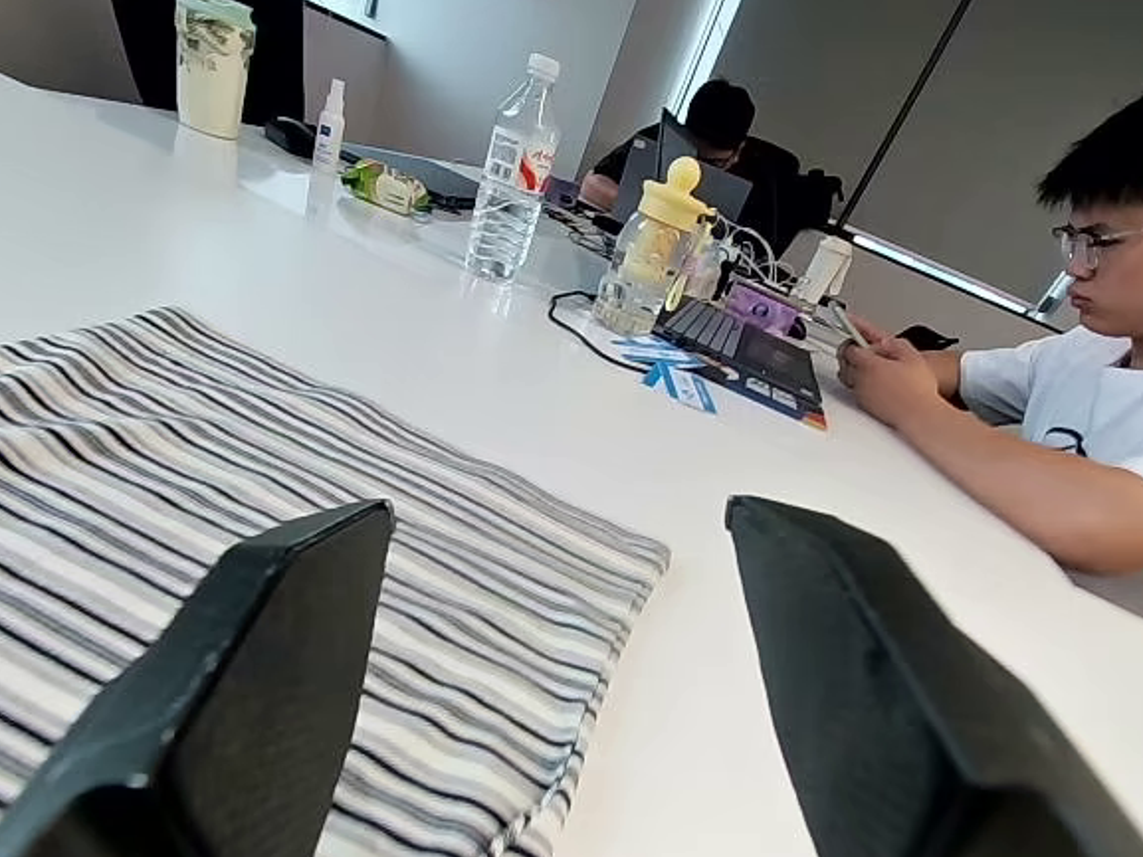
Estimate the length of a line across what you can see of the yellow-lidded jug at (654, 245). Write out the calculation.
Actual span ≈ 7.7 cm
Edge pixels: (624, 230), (684, 261)
Apparent span = sqrt((684 - 624)^2 + (261 - 230)^2) = 68 px
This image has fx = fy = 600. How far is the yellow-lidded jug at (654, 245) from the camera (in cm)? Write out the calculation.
Distance = focal length * actual span / apparent span = 600 * 7.7 / 68 = 67.9 cm
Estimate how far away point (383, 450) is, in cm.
32.8
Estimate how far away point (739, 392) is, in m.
0.683
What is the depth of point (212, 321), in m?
0.379
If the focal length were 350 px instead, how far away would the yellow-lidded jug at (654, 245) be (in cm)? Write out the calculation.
Distance = focal length * actual span / apparent span = 350 * 7.7 / 68 = 39.6 cm
